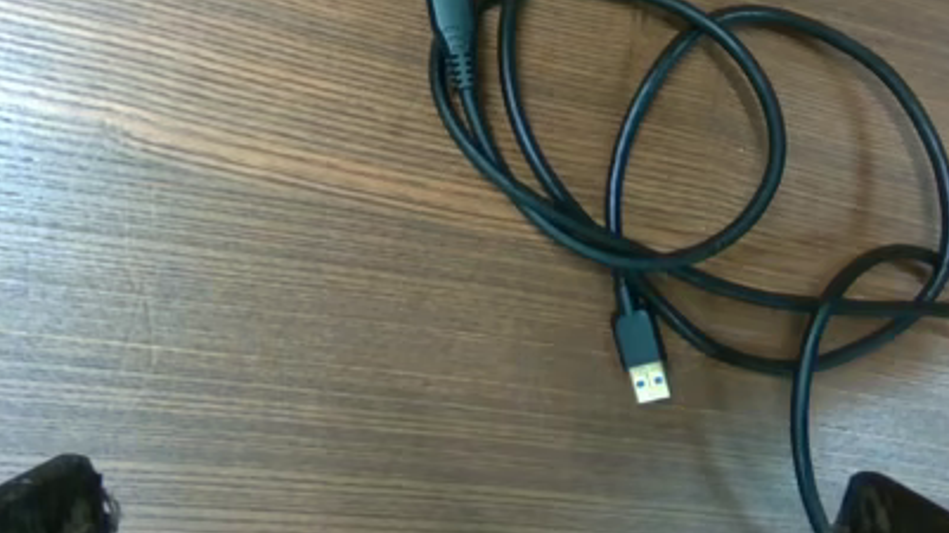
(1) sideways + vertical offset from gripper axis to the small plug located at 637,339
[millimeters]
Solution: right: 54mm, down: 74mm
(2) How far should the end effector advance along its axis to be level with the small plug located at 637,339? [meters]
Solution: 0.145m
